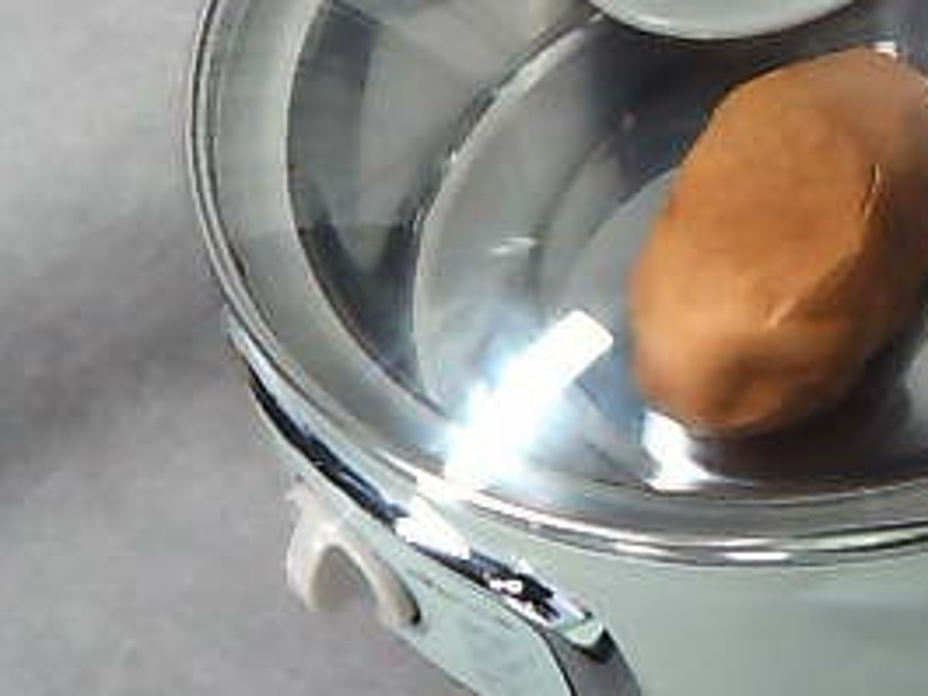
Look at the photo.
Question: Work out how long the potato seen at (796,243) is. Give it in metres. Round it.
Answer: ~0.09 metres.

